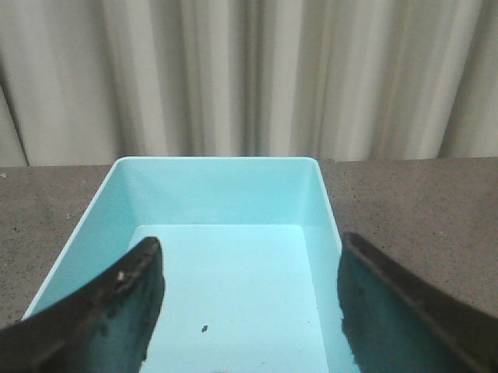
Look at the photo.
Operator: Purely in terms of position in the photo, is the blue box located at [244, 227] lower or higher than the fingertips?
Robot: Higher
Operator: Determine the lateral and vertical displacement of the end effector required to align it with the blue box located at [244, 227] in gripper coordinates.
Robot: Left: 0.1 cm, down: 17.8 cm
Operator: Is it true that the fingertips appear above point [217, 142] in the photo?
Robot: No
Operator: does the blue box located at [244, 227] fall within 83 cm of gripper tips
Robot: Yes
